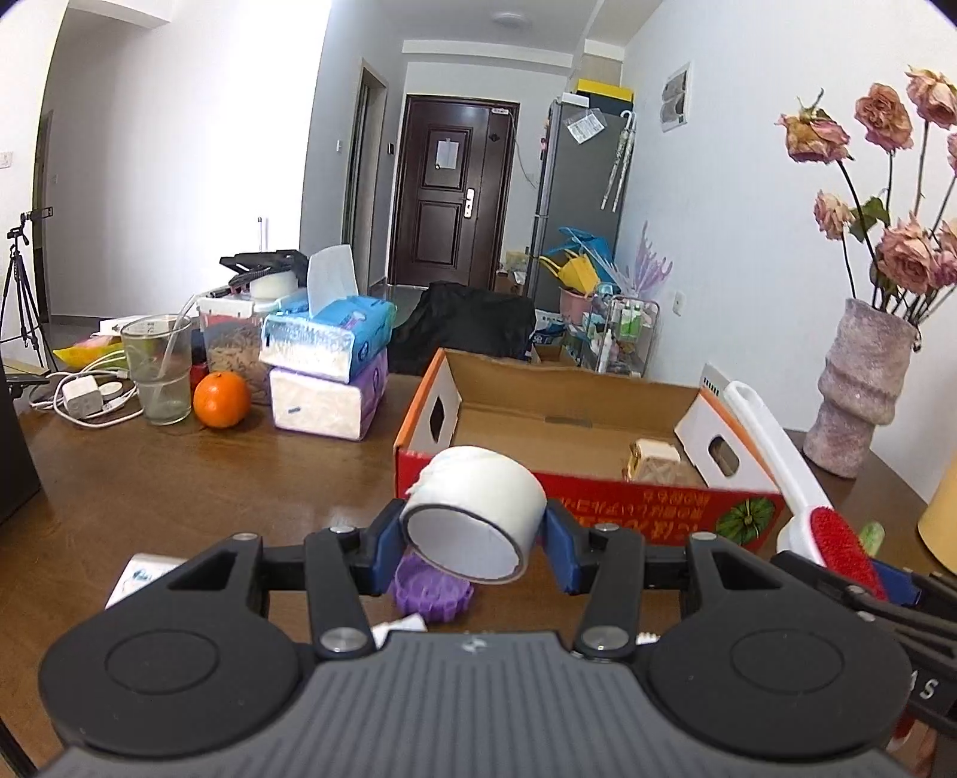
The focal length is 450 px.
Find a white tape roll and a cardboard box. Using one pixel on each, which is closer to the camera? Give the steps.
White tape roll: at (473, 511), depth: about 11.8 cm
Cardboard box: at (569, 425), depth: about 51.6 cm
Compare the depths: 11.8 < 51.6
Answer: white tape roll
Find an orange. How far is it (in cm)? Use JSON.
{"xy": [221, 398], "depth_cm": 39.3}
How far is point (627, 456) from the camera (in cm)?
46.6
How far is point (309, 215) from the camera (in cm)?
245.1
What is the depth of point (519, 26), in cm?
278.4
